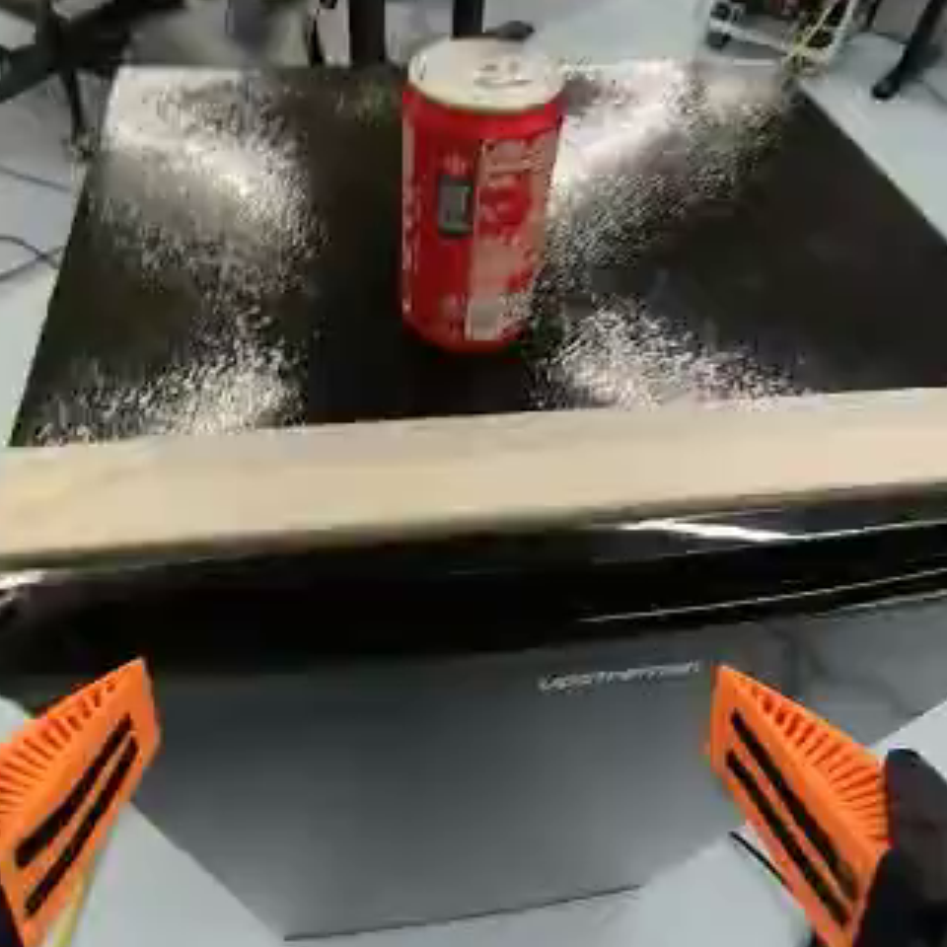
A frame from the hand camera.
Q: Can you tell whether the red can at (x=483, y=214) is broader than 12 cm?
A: No.
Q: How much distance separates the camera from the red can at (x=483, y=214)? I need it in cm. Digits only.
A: 25.8
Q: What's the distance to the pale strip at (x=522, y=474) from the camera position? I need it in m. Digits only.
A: 0.276
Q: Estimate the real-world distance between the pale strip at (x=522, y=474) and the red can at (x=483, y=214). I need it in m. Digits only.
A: 0.097
